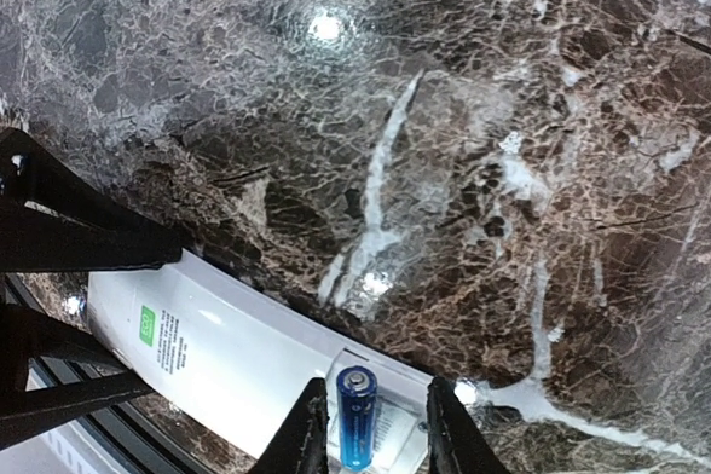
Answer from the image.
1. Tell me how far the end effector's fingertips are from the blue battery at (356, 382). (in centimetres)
Approximately 0.6cm.
